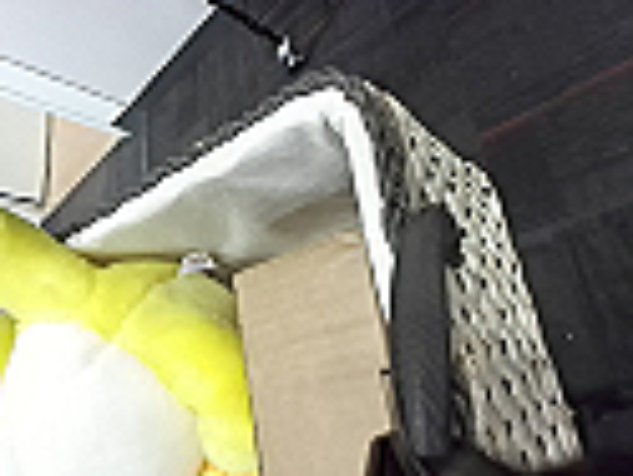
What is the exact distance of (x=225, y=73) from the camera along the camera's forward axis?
1.807 metres

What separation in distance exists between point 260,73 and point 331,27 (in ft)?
1.127

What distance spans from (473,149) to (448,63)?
0.248m

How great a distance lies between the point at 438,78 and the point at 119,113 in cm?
172.8

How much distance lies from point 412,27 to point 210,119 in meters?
0.954

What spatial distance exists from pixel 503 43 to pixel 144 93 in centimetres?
173.0

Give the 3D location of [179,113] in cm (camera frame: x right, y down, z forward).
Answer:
(-61.2, -55.8, 202.3)

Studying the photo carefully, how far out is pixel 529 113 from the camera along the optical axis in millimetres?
901

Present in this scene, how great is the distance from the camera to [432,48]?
1.106 meters

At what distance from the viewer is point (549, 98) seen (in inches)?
34.54

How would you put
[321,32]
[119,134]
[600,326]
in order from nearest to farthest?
[600,326] < [321,32] < [119,134]

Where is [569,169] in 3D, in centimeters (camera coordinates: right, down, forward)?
(48.5, -13.1, 82.3)

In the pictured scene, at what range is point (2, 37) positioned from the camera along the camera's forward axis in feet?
5.909

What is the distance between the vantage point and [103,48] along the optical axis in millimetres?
1900

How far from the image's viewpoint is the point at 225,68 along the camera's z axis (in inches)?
71.50

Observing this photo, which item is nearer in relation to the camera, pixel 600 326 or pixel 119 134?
pixel 600 326

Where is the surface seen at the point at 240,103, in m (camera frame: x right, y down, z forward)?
(-0.282, -0.503, 1.678)

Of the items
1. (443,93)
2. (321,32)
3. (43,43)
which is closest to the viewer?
(443,93)

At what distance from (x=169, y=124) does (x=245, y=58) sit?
1.869 ft

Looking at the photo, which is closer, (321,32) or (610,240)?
(610,240)

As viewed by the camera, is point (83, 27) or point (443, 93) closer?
point (443, 93)

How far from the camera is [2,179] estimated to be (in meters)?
3.157

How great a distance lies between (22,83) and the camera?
6.565 ft
